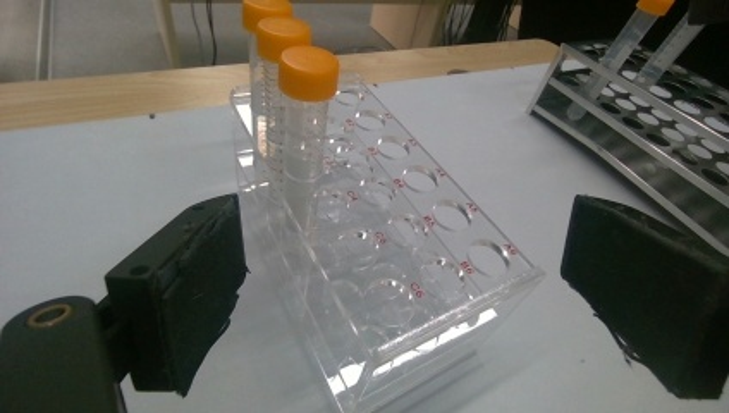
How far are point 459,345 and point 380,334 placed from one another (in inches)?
2.60

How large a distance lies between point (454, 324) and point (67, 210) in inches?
8.62

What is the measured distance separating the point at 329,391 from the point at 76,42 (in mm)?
2072

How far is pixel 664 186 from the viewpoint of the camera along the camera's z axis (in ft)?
0.96

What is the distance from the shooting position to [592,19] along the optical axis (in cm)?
113.9

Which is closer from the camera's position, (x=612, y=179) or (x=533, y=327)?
(x=533, y=327)

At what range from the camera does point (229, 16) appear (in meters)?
2.05

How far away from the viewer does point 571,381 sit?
0.19 meters

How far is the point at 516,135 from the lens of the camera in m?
0.35

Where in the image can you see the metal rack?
[654, 110]

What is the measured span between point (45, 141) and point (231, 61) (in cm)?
164.0

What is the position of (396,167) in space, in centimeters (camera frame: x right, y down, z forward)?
(1.6, -1.8, 17.7)

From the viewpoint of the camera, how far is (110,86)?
32.9 cm

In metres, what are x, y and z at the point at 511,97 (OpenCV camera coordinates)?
(0.162, -0.117, 0.403)

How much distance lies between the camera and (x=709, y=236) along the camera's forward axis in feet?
0.89

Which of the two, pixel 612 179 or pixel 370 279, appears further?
pixel 612 179

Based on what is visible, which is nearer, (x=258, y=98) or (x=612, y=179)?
(x=258, y=98)

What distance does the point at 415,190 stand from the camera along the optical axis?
0.551ft
